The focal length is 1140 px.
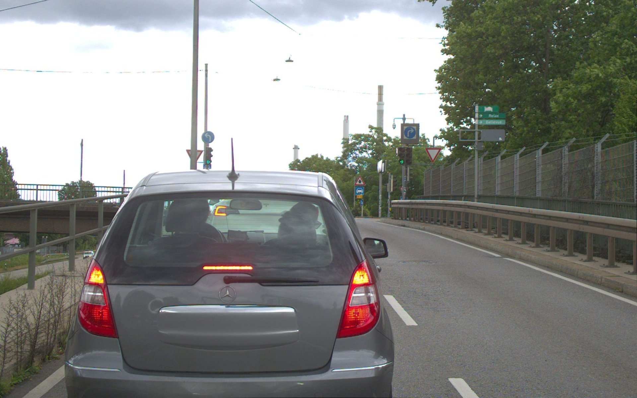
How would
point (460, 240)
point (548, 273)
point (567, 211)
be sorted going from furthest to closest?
point (460, 240), point (567, 211), point (548, 273)

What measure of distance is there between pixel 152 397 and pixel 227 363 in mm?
402

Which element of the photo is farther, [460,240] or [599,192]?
[460,240]

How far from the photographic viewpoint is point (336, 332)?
573 cm

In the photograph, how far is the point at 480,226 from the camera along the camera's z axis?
31510 millimetres

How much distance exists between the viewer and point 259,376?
5697 mm

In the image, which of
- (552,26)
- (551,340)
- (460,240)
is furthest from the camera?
(552,26)

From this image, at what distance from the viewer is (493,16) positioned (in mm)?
38063

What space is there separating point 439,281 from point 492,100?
25.0 m

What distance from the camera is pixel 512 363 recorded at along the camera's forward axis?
31.5 ft

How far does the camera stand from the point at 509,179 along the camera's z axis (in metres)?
32.3

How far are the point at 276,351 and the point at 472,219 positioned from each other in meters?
27.5

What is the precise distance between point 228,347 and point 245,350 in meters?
0.09

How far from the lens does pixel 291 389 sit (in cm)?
563

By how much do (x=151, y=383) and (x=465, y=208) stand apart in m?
28.3

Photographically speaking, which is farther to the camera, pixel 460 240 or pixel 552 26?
pixel 552 26

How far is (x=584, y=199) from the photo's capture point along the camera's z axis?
74.5ft

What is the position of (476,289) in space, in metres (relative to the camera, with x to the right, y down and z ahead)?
(2.24, 1.32, 15.93)

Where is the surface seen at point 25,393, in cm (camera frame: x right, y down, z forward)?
(-206, 140, 806)

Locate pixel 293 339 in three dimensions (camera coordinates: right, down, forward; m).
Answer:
(-0.12, 0.72, 5.72)

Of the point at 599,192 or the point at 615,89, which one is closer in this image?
the point at 599,192

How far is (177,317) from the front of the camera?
5661mm

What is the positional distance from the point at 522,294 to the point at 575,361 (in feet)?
18.3
